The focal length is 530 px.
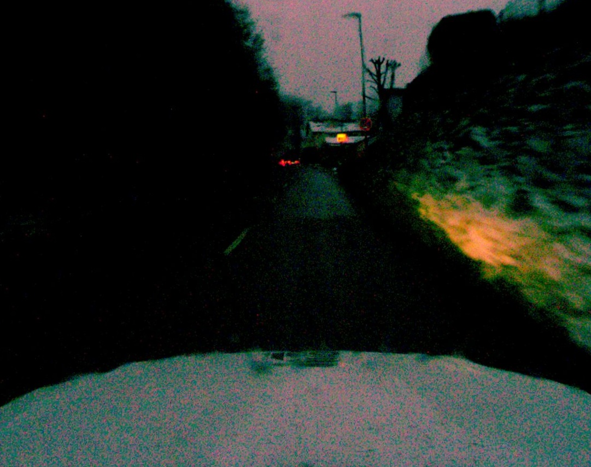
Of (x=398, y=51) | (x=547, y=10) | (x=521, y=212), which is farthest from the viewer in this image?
(x=398, y=51)

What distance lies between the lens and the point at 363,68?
22.7 metres

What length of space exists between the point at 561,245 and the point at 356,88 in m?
19.2

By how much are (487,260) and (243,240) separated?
5188mm

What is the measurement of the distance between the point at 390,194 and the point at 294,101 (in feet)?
94.8

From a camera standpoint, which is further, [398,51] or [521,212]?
[398,51]

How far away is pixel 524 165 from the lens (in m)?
6.64

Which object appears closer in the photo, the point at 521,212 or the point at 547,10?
the point at 521,212

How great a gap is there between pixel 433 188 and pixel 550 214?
3.43 meters

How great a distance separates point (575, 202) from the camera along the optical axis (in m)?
5.23

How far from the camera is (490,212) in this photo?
20.9ft

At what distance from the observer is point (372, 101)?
2298 centimetres

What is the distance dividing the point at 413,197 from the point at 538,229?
161 inches

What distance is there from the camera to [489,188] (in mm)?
6916

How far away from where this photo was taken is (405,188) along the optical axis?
10123 mm

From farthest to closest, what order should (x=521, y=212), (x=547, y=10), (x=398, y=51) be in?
(x=398, y=51) > (x=547, y=10) > (x=521, y=212)

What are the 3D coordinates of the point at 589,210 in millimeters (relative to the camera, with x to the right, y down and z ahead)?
(2783, -224, 4978)

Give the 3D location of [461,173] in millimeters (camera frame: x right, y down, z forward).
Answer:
(2662, -945, 8270)

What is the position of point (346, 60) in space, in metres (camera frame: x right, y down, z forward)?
(2.44, -7.51, 22.55)

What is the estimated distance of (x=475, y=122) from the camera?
9.46 m

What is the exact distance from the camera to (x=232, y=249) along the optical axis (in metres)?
8.92

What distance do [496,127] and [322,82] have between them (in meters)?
15.4
